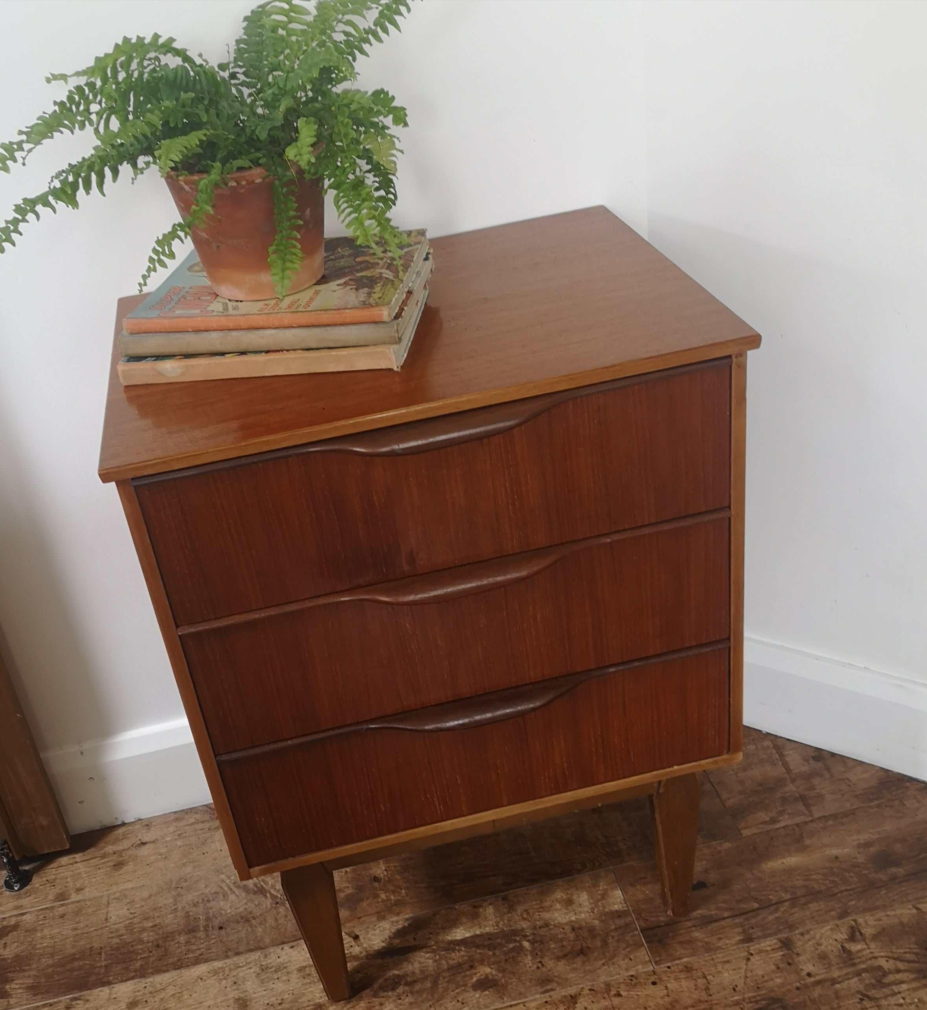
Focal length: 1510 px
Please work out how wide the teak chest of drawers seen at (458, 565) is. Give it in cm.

54 cm.

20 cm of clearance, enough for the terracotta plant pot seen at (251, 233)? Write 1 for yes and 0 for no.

1

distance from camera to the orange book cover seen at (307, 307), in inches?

45 in.

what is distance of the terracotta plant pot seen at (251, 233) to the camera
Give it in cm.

114 cm.

